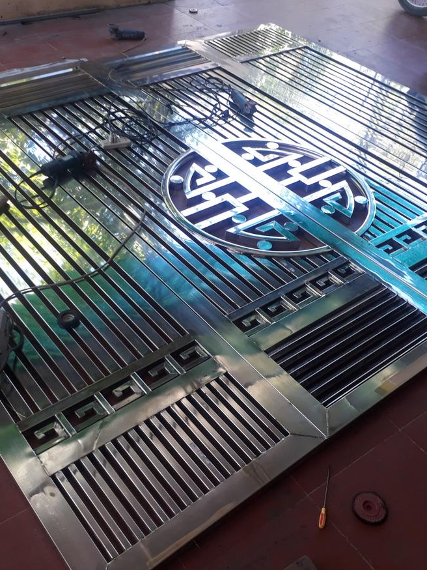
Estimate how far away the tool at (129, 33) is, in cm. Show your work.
Edge pixels: (108, 30), (145, 38)
Physical size across the view ≈ 26.4 cm
Size in the image = √((145 - 108)² + (38 - 30)²) = 38 px
Focal length ≈ 600 px
Distance = focal length · physical size / size in the image = 600 · 26.4 / 38 = 416.8 cm
